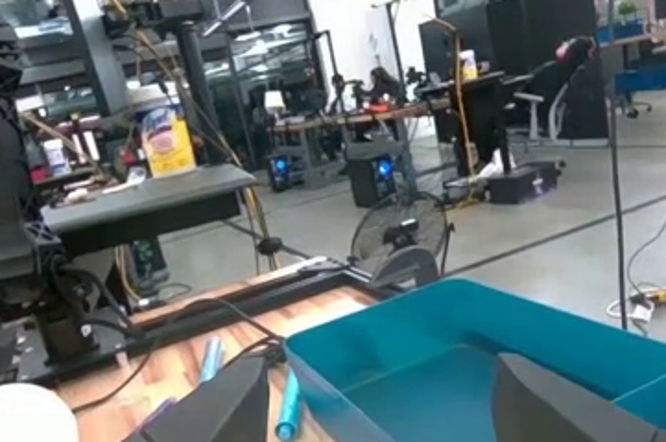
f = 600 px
> What is the fingertip distance to the light bulb (millimeters)? Reply in plain English.
Distance from the claw tips to the light bulb is estimated at 245 mm.
